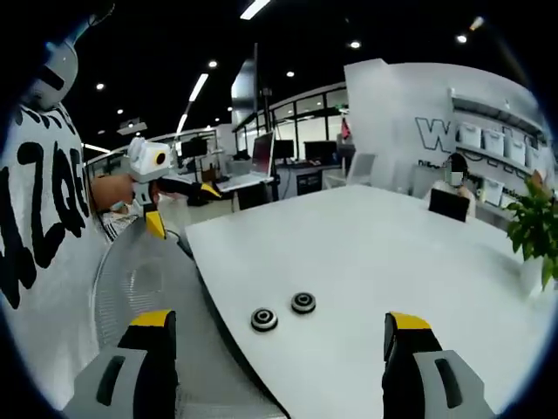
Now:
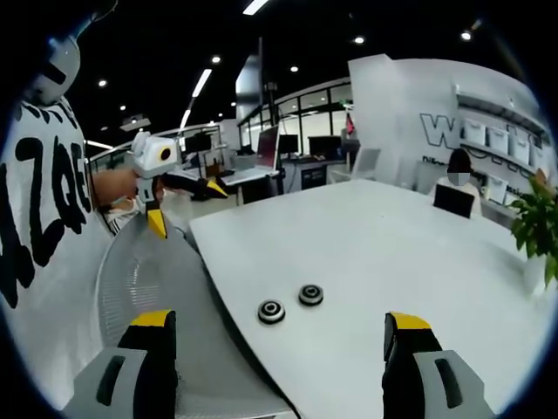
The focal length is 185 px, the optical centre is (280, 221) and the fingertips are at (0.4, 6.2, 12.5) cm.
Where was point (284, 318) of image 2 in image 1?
[277, 326]
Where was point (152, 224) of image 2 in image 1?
[150, 226]
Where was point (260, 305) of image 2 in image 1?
[253, 313]
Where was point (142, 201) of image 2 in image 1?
[140, 204]
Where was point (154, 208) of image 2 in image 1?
[152, 210]
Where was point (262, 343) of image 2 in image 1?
[256, 350]
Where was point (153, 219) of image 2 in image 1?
[151, 220]
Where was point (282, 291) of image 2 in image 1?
[275, 299]
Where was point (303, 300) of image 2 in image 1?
[296, 308]
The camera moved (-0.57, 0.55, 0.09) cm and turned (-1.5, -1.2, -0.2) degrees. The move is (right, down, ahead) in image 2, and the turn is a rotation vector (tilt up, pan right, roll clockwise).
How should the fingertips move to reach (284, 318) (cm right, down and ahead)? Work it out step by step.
Match in image 1: (277, 326)
Lens distortion: too large to triangulate
Depth ~ 26.8 cm
Right of the camera ~ 0.6 cm
Down from the camera ~ 15.5 cm
From the fingertips = (right, down, depth) - fingertips = (0.6, 15.5, 26.8) - (0.4, 6.2, 12.5) = (0.2, 9.3, 14.3) cm
Would the fingertips close on that exact spot? no
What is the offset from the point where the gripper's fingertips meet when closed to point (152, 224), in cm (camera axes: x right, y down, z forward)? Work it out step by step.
Match in image 1: (150, 226)
Lens distortion: too large to triangulate
Depth ~ 22.1 cm
Right of the camera ~ -18.6 cm
Down from the camera ~ 0.4 cm
From the fingertips = (right, down, depth) - fingertips = (-18.6, 0.4, 22.1) - (0.4, 6.2, 12.5) = (-19.0, -5.8, 9.6) cm
Would the fingertips close on that exact spot? no
